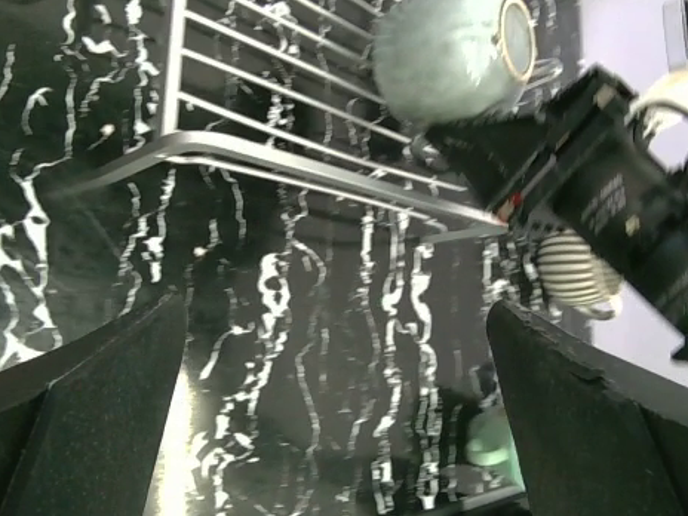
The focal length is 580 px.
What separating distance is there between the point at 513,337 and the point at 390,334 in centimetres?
35.8

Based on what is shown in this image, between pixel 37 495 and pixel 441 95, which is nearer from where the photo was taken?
pixel 37 495

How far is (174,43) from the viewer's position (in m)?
0.282

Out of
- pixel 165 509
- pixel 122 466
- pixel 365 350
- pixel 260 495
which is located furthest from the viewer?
pixel 365 350

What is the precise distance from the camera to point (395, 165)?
1.682 ft

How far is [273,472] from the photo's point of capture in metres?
0.395

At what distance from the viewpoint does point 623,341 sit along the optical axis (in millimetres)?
809

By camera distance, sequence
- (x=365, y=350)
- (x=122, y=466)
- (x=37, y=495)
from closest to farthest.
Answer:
1. (x=37, y=495)
2. (x=122, y=466)
3. (x=365, y=350)

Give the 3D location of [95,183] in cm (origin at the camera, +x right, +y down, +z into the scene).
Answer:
(-13.8, -4.2, 31.9)

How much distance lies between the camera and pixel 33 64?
0.981 feet

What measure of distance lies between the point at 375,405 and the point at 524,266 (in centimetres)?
29.3

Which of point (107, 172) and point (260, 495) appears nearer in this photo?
point (107, 172)

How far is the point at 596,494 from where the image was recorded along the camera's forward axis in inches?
3.64

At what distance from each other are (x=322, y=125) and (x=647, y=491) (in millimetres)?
402

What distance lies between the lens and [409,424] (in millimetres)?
502

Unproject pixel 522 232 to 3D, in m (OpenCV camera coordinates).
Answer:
(0.106, -0.016, 0.344)

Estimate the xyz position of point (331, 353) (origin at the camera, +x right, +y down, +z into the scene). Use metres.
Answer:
(-0.010, 0.072, 0.441)

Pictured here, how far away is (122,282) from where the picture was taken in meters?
0.327

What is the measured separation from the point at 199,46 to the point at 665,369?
718mm

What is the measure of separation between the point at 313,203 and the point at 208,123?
0.335 ft

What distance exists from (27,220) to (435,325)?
14.06 inches

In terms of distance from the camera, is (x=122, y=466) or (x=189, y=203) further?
(x=189, y=203)

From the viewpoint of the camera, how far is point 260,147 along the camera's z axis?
28.3 centimetres
